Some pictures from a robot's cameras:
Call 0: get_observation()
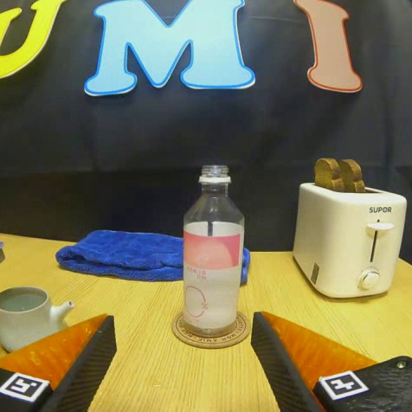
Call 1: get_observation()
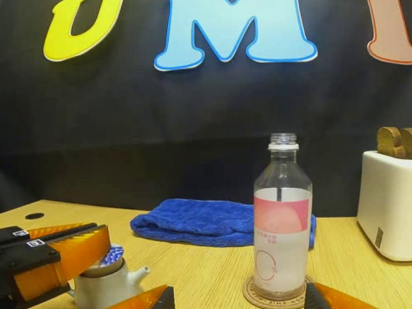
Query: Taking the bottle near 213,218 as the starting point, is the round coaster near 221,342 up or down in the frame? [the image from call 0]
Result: down
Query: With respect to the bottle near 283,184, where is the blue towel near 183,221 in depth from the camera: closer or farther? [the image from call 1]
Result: farther
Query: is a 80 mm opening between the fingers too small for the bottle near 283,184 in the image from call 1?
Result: no
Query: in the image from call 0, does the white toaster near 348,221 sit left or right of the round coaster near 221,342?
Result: right
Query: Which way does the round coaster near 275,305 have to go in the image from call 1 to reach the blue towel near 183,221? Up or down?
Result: up
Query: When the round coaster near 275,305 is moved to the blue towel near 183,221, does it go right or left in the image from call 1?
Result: left
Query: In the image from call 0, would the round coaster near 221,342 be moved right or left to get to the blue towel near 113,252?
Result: left
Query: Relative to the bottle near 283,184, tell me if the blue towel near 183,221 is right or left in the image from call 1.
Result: left
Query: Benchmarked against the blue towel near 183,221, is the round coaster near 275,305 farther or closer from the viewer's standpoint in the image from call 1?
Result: closer
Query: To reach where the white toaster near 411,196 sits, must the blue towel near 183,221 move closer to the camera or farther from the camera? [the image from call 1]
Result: closer
